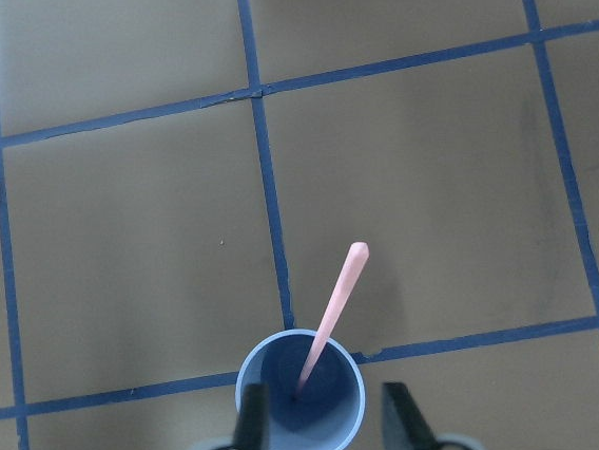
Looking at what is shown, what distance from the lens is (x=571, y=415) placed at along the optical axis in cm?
37.9

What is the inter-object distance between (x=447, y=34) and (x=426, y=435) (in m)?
0.380

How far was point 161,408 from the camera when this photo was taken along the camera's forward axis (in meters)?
0.400

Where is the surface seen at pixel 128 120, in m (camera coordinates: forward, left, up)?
(0.432, 0.152, 0.092)

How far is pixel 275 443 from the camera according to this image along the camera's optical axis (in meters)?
0.302

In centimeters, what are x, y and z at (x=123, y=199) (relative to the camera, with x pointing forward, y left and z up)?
(42.3, 15.3, 2.2)

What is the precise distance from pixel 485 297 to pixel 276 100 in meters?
0.237

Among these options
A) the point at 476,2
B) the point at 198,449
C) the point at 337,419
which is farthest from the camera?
the point at 476,2

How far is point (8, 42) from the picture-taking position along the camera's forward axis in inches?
17.57

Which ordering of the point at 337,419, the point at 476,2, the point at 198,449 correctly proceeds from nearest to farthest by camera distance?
the point at 337,419
the point at 198,449
the point at 476,2

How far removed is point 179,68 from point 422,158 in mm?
225

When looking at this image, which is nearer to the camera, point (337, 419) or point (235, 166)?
point (337, 419)

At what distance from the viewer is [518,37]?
1.373 feet

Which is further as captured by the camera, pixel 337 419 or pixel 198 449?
pixel 198 449

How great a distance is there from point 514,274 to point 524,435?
0.125 metres

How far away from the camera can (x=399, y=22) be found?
1.398ft

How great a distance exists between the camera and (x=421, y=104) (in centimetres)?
41.7

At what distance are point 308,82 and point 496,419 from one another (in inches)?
12.34

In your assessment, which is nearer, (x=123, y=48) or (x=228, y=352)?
(x=228, y=352)

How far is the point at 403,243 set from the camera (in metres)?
0.404

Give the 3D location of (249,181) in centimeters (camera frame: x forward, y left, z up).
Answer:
(41.8, 4.3, 3.7)

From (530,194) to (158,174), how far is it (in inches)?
12.24

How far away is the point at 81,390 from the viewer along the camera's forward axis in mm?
407
